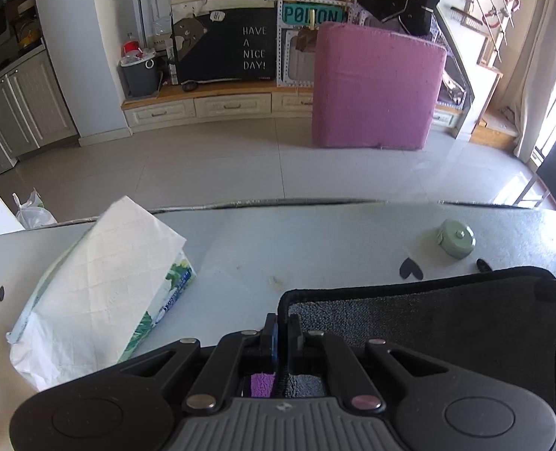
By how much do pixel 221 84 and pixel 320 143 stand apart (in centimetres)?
72.9

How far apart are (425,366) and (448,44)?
195.9cm

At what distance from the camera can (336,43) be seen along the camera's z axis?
1129 mm

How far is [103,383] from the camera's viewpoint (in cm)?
5.7

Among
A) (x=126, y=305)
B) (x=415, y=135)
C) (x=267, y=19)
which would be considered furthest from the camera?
(x=415, y=135)

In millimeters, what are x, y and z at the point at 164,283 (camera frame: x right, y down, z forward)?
(-85, 42, 194)

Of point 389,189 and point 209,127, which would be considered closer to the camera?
point 389,189

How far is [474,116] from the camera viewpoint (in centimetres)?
163.7

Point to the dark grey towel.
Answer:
[426,330]

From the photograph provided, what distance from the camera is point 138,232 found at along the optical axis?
0.177 meters

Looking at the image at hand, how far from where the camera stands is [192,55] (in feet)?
4.611

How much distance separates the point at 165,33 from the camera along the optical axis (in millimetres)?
1482

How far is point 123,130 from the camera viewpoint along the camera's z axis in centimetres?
164.8

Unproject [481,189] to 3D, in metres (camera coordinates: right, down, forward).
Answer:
(1.320, -0.273, 1.470)

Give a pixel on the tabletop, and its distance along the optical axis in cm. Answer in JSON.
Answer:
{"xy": [284, 240], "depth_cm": 27.7}

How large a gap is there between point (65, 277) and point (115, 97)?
1.786 metres

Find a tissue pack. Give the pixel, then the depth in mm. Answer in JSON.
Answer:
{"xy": [96, 293], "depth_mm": 166}

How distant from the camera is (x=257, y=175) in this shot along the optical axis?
141.4cm

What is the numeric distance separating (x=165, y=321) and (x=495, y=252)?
1.259ft

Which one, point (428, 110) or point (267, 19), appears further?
point (428, 110)
